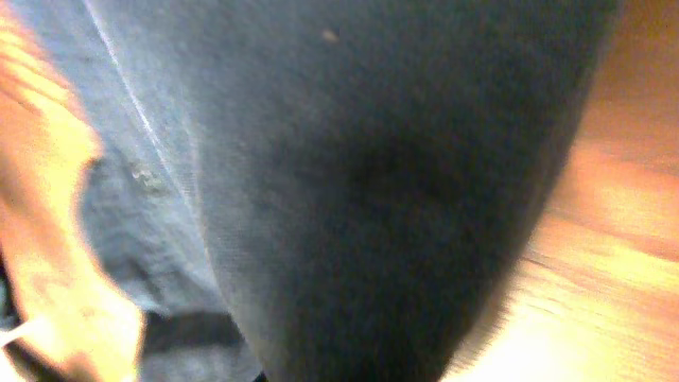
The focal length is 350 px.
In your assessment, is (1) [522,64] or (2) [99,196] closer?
(1) [522,64]

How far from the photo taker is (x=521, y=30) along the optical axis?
0.110 m

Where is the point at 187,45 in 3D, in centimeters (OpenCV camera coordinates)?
(-7.7, -7.5, 17.7)

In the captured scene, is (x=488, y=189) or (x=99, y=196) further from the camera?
(x=99, y=196)

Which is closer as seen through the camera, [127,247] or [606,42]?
[606,42]

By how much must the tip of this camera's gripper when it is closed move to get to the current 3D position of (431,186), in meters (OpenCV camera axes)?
(0.039, -0.036, 0.047)

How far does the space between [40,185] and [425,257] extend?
34.7cm

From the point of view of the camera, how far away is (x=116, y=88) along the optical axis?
21.8 centimetres

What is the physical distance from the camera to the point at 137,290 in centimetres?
28.2

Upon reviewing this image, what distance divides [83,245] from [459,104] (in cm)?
33.5

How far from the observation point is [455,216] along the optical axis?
140mm

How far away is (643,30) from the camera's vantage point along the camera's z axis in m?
0.098

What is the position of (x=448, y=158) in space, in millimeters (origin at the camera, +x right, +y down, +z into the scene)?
(44, -12, 136)

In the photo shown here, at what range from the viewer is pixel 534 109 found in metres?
0.117

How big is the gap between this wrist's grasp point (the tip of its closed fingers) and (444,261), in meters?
0.066

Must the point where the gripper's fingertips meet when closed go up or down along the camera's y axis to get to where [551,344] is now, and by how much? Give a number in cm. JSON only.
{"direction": "down", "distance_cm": 2.9}

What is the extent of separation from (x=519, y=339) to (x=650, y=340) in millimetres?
43

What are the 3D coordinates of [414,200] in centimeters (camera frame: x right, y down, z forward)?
(3.3, 0.5, 14.7)

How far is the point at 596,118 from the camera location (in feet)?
0.358

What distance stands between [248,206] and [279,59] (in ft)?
0.252

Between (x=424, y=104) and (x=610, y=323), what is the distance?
0.108m

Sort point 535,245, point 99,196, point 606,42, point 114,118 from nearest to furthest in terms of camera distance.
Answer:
1. point 606,42
2. point 535,245
3. point 114,118
4. point 99,196

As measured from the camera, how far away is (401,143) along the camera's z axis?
0.469ft

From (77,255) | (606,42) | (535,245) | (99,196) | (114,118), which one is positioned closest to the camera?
(606,42)

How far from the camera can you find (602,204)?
0.382 ft

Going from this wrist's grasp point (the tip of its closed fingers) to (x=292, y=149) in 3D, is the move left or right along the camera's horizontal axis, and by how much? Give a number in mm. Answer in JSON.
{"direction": "left", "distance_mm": 21}

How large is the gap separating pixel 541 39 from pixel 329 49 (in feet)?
0.253
